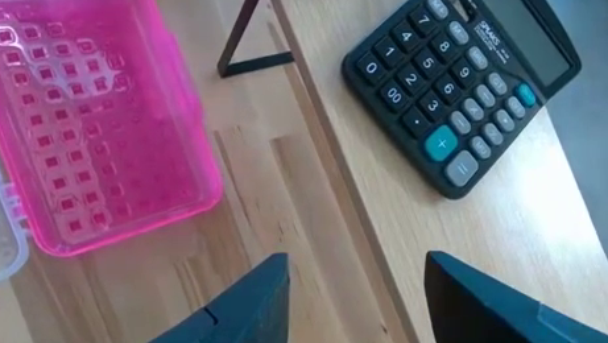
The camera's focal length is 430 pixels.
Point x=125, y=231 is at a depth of 0.332 m.
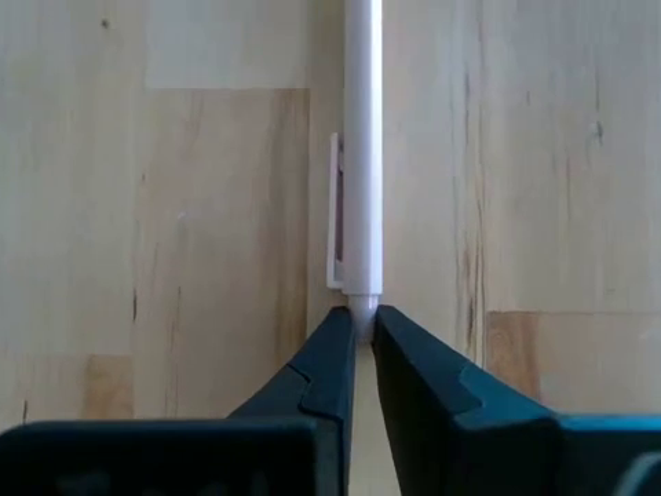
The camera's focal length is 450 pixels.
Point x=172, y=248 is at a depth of 0.109 m.
